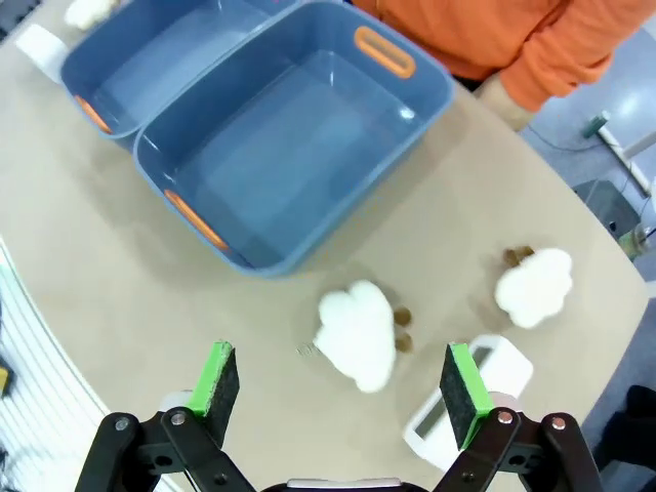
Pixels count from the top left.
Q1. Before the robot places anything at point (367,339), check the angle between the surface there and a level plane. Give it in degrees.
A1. 4 degrees

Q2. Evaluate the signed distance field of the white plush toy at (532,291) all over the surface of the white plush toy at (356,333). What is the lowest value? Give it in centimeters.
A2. 12 cm

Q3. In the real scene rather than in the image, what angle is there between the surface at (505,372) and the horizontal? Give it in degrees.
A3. 2 degrees

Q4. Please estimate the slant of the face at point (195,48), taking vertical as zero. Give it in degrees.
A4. 88 degrees

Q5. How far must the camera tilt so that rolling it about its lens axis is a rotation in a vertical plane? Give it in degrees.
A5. 78 degrees

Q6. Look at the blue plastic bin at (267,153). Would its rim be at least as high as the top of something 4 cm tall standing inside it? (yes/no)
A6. yes

